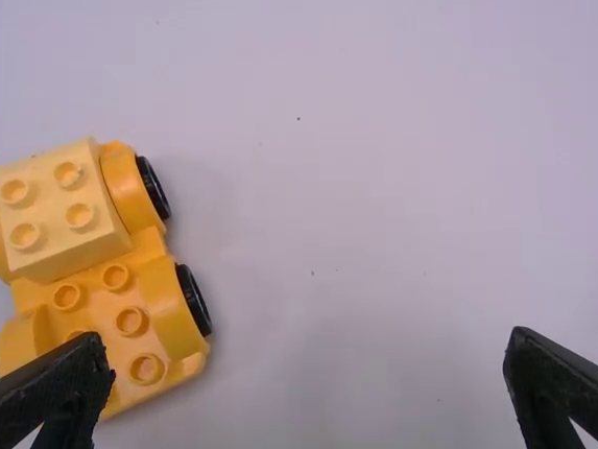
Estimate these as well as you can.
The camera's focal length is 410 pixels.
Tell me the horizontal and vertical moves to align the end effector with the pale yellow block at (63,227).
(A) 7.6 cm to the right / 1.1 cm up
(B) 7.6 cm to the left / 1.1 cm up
(B)
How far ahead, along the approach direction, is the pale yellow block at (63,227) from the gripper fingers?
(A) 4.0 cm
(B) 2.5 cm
(A)
